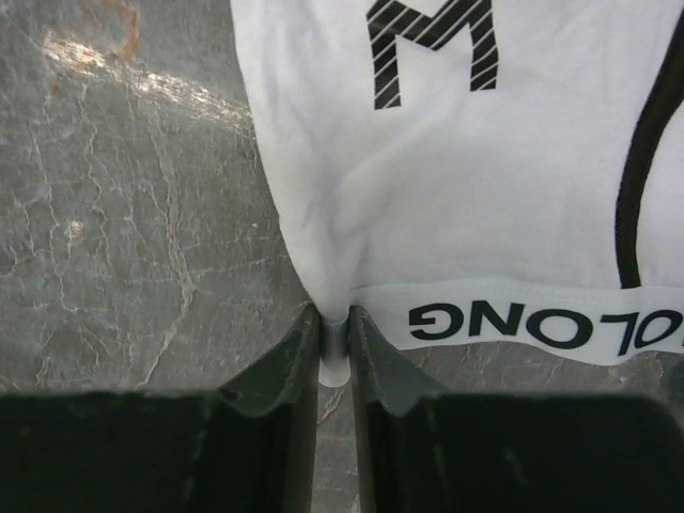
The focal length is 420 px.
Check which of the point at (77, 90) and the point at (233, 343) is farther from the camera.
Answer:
The point at (233, 343)
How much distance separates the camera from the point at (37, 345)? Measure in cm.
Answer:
16 cm
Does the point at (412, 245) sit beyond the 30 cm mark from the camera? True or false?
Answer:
False
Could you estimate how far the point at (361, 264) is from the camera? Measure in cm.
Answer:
14 cm
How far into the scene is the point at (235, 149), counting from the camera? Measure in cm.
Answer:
12 cm
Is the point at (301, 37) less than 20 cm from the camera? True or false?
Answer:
True
